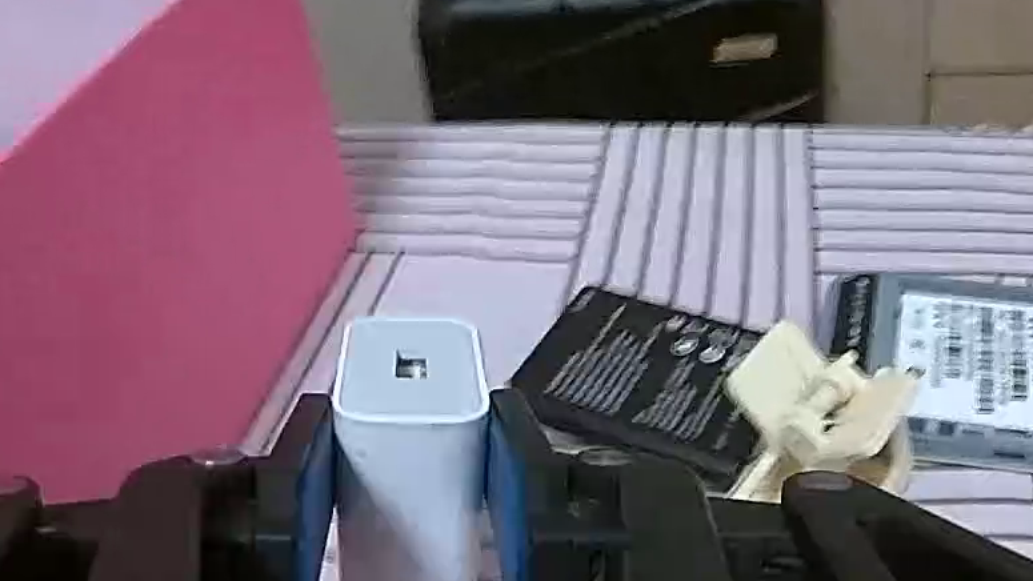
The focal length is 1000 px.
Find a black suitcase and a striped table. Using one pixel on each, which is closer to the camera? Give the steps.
Black suitcase: pixel (619, 31), depth ≈ 81.2 cm
Striped table: pixel (1019, 204), depth ≈ 27.8 cm
Comparison: 27.8 < 81.2
Closer: striped table
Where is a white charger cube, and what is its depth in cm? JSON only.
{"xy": [408, 431], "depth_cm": 11.9}
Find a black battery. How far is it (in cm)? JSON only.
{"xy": [632, 377], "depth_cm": 24.6}
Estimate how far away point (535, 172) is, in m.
0.345
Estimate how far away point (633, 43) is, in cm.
81.3
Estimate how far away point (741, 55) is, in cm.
80.1
